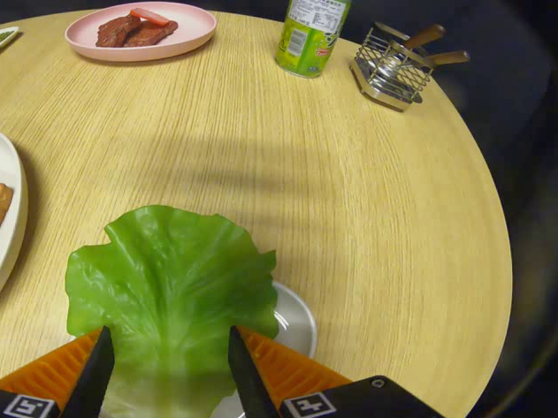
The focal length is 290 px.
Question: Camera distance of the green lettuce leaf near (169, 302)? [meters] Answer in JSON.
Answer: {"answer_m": 0.128}

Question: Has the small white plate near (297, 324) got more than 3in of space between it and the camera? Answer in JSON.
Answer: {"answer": true}

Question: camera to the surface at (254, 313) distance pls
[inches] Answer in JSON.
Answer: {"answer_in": 5.8}

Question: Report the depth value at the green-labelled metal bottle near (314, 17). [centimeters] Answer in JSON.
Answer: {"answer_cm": 23.7}

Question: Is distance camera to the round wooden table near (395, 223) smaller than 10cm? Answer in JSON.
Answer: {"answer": false}

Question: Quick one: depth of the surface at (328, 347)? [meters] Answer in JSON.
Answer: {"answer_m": 0.179}

